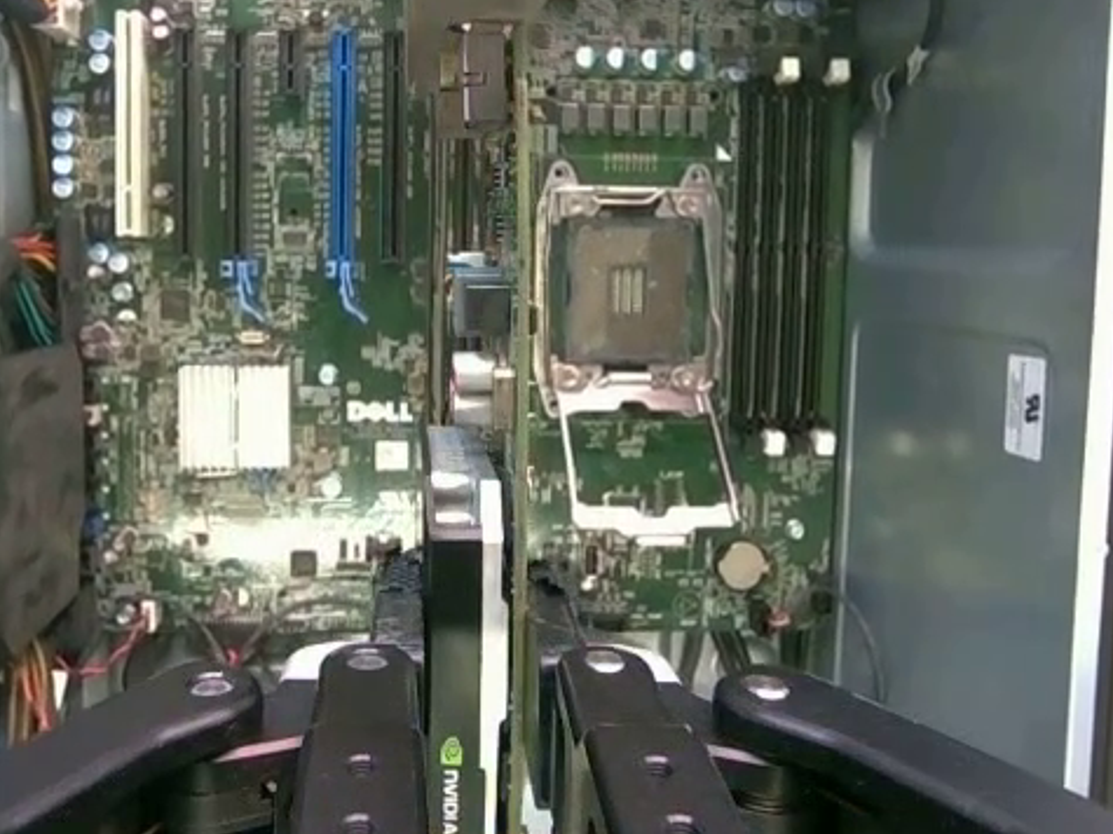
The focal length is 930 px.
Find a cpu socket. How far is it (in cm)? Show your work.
Position in the image: (626, 251)
Endpoints: (627, 402), (630, 185)
Size in pixels = sqrt((630 - 627)^2 + (402 - 185)^2) = 217 px
Actual size: about 8.8 cm
Distance = focal length * actual size / size in pixels = 930 * 8.8 / 217 = 37.7 cm
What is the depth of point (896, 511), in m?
0.340
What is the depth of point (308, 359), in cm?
37.3
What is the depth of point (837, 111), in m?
0.372
